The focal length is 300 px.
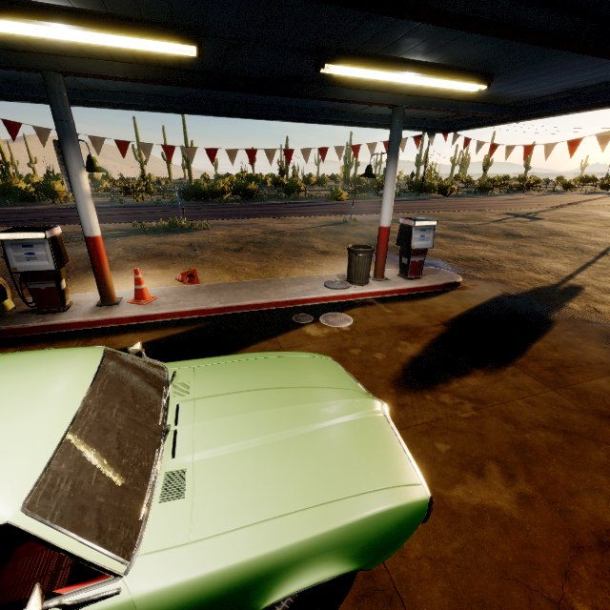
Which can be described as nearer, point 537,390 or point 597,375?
point 537,390

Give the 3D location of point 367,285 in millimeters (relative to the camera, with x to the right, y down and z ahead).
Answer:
(1558, -487, 7609)

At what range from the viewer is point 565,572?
2340mm

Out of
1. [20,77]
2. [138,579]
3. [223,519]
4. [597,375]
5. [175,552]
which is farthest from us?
[20,77]

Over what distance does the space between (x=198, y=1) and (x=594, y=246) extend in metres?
15.8

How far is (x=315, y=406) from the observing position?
2.49 meters

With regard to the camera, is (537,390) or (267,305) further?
(267,305)

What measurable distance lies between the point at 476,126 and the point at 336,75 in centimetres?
530

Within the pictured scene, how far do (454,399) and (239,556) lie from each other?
344 centimetres

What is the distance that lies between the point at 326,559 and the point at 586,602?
2.06 m

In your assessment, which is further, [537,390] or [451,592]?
[537,390]

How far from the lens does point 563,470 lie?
316cm

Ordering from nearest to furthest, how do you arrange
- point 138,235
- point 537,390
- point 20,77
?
point 537,390, point 20,77, point 138,235

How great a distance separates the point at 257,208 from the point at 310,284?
1528 centimetres

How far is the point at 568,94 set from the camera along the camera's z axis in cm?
618

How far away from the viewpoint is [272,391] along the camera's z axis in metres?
2.62

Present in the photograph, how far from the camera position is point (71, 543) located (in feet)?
4.43

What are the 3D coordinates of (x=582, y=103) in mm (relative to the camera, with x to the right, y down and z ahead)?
(5579, -4048, 6125)

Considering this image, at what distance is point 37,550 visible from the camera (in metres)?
1.91

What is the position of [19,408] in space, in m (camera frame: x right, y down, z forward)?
(-1.62, 0.59, 1.73)

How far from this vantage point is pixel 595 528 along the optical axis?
2.61 metres

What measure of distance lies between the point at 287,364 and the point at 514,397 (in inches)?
128

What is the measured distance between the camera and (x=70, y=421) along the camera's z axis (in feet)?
5.71
